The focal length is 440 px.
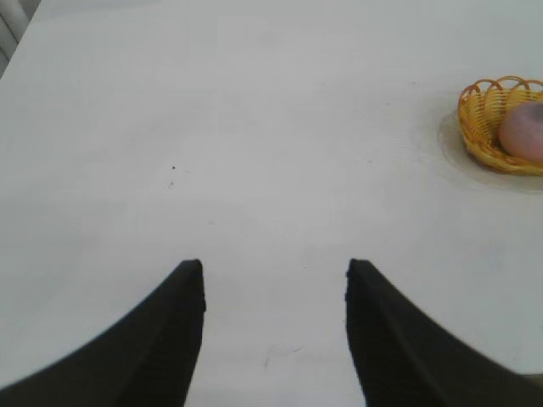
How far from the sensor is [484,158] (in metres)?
0.417

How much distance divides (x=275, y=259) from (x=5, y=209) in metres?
0.230

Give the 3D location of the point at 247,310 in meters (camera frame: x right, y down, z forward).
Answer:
(-0.022, 0.090, 0.333)

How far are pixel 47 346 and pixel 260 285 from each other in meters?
0.156

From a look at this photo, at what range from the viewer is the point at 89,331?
1.039 ft

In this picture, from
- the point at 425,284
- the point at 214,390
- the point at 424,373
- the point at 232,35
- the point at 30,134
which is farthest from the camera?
the point at 232,35

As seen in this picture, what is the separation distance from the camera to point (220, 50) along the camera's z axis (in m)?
0.516

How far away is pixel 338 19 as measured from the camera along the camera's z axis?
56.8cm

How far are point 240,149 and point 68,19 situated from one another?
0.958 ft

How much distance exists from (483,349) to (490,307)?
37mm

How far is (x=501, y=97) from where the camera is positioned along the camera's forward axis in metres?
0.463

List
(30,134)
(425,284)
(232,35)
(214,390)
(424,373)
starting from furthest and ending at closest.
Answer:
1. (232,35)
2. (30,134)
3. (425,284)
4. (214,390)
5. (424,373)

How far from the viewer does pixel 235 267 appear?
13.92 inches

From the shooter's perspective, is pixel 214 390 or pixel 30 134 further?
pixel 30 134

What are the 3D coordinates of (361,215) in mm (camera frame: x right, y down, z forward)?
(75, 21, 390)

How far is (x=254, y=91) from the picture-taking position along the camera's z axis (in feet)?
1.570

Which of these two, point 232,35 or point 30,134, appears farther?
point 232,35

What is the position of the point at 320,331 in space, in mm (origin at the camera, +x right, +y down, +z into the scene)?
(32, 104, 328)

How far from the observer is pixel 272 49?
0.523m

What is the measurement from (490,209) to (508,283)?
0.243 ft

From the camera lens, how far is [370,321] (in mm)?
99

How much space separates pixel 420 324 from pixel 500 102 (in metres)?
0.444

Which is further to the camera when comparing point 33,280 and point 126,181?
point 126,181
